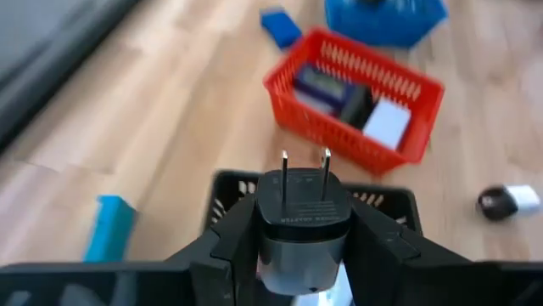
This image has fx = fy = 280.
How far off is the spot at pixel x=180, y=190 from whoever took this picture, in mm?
Seen from the camera, the spot at pixel x=180, y=190 lies at a depth of 253 millimeters.
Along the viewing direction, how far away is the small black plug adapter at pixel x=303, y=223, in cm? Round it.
The small black plug adapter at pixel x=303, y=223 is at a depth of 8 centimeters.
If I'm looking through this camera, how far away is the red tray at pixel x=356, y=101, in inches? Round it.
From where the picture was taken, the red tray at pixel x=356, y=101 is about 11 inches away.
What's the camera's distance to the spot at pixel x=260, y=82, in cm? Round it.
Looking through the camera, the spot at pixel x=260, y=82 is about 33 centimeters away.
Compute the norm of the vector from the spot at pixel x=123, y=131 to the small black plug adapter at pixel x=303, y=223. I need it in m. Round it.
Between the spot at pixel x=123, y=131 and the small black plug adapter at pixel x=303, y=223, the distance is 0.26 meters.
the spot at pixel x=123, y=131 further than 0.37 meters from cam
nope
